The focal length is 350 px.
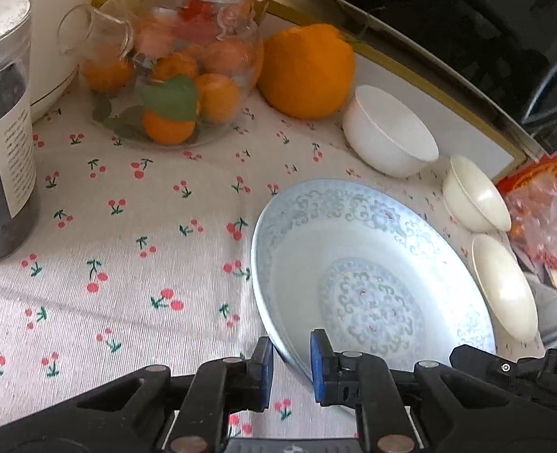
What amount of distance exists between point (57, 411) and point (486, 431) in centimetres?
9.2

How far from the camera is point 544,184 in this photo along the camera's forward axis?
0.593 metres

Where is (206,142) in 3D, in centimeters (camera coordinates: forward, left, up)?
(25.6, 5.4, 6.4)

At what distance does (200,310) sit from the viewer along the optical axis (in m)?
0.182

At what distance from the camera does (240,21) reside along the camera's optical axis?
220 mm

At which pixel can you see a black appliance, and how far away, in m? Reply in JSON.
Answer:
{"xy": [484, 20], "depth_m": 0.293}

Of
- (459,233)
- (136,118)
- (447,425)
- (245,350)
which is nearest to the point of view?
(447,425)

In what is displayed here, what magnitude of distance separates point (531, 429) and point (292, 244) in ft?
0.565

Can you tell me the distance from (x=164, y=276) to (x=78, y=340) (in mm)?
59

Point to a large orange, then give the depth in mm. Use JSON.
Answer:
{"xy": [307, 72], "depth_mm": 309}

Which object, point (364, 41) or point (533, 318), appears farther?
point (364, 41)

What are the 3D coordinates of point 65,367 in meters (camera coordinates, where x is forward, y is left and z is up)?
(0.133, 0.101, -0.063)

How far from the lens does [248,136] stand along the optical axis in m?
0.284

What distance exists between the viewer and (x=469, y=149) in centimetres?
49.1

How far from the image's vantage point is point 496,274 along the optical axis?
0.320m

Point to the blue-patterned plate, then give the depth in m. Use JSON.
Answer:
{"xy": [370, 280], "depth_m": 0.233}

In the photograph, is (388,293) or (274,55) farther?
(274,55)

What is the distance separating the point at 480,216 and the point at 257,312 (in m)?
0.297

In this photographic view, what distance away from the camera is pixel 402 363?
0.204m

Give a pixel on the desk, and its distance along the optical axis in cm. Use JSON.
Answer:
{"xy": [106, 318], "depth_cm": 15.6}

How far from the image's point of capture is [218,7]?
19.6 cm
